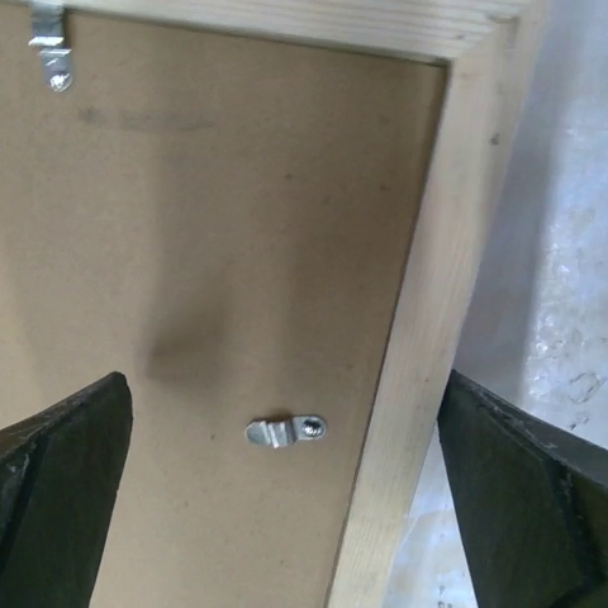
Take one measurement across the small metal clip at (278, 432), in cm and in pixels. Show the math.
True span ≈ 2.4 cm
Edges: (246, 436), (325, 427)
Span in pixels = √((325 − 246)² + (436 − 427)²) = 80 px
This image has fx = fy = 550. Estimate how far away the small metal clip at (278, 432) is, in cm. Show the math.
Depth = focal length × true span / span in pixels = 550 × 2.4 / 80 = 16.5 cm
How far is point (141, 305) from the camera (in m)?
0.15
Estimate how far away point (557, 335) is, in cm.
14.1
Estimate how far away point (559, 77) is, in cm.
11.9
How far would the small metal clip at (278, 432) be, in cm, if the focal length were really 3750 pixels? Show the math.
Depth = focal length × true span / span in pixels = 3750 × 2.4 / 80 = 112.5 cm
